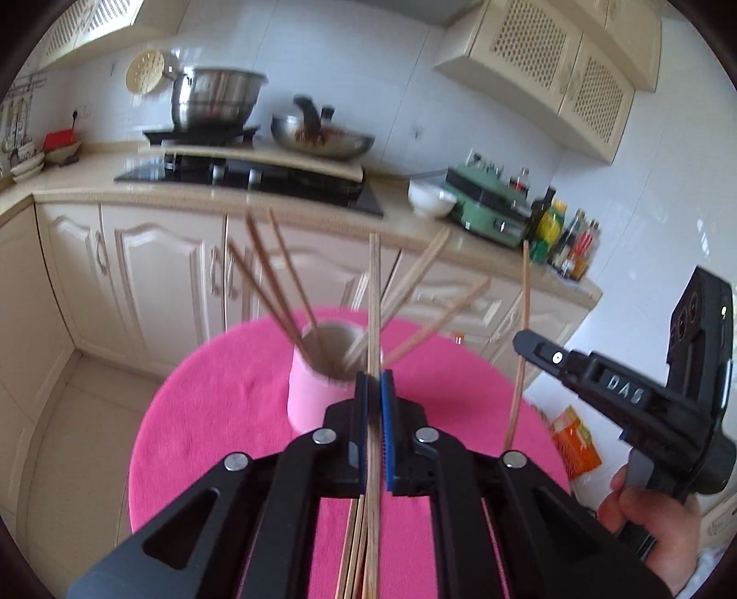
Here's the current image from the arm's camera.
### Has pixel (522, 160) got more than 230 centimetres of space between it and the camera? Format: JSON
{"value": false}

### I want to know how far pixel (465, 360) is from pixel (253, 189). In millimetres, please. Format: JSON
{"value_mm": 584}

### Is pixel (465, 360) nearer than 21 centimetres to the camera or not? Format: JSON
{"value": false}

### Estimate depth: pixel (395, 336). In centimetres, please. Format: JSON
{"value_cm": 46.1}

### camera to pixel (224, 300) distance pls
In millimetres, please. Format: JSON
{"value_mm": 669}

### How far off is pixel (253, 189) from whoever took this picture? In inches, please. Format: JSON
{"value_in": 22.9}

